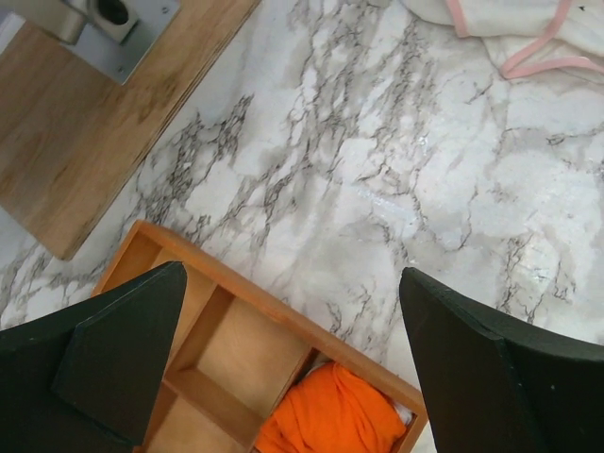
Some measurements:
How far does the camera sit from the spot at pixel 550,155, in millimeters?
The depth is 290mm.
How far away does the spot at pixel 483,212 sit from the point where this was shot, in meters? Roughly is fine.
The depth is 0.29m.
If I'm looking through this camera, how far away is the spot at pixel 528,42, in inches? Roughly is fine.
12in, roughly.
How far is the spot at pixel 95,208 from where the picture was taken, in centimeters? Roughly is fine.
Close to 35cm.
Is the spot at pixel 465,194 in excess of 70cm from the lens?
no
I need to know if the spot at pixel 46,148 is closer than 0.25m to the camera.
no
